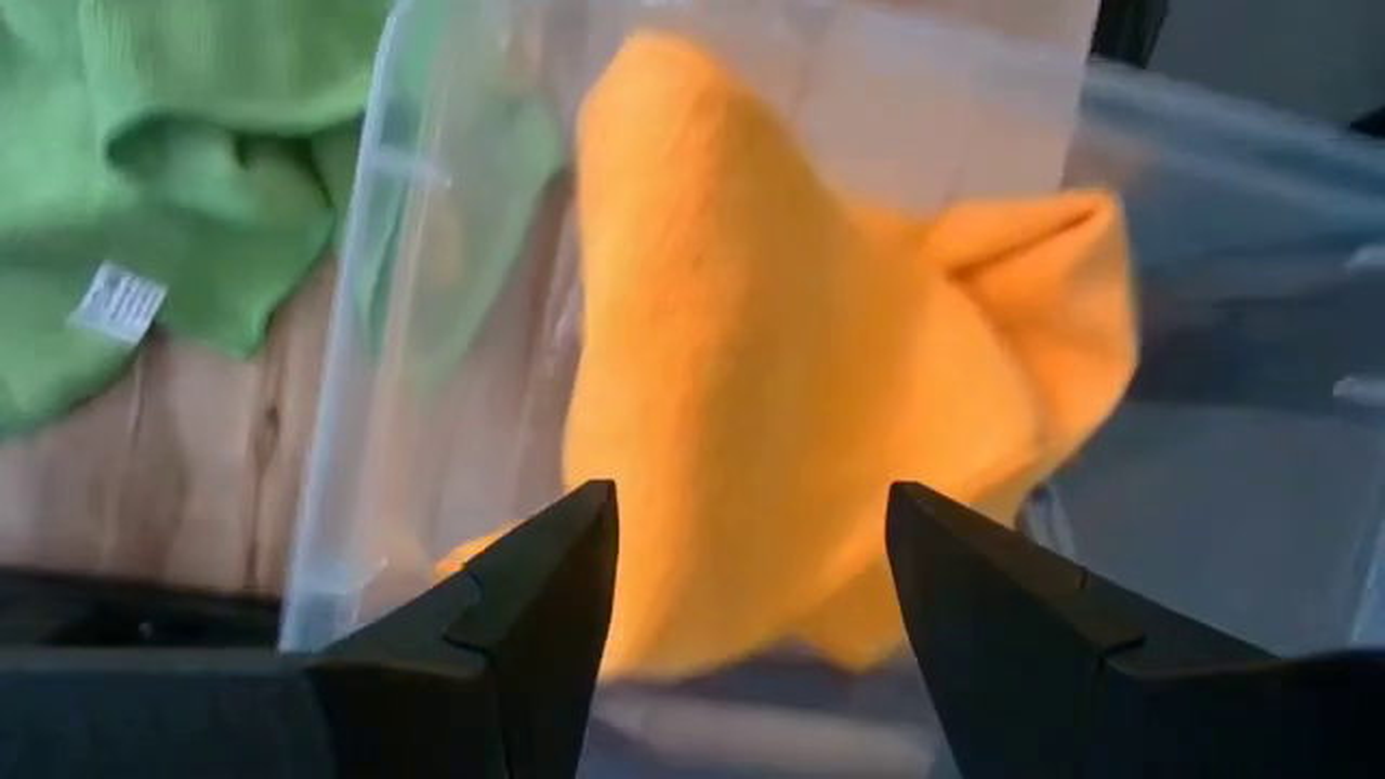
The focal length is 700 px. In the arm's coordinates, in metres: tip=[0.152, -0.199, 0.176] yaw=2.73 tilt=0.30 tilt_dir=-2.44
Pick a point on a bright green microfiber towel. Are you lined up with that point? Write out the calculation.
Bright green microfiber towel: pixel (185, 100)
Spot straight below the gripper: (662, 404)
Offset right in the image ≈ -0.149 m
Offset up in the image ≈ 0.100 m
Image right, in the arm's axes = (cos(yaw), sin(yaw)) = (cos(2.73), sin(2.73)) = (-0.916, 0.400)
Image up, in the arm's axes = (-sin(yaw), cos(yaw)) = (-0.400, -0.916)
Move = offset right × image right + offset up × image up = -0.149 × (-0.916, 0.400) + 0.100 × (-0.400, -0.916) = (0.096, -0.151) m
New position = tip + move = (0.152, -0.199) + (0.096, -0.151) = (0.248, -0.350) m
Length of the move = √(0.096² + (-0.151)²) = 0.179 m
Lined up (within 0.02 m)? 0.179 ≥ 0.02, so no
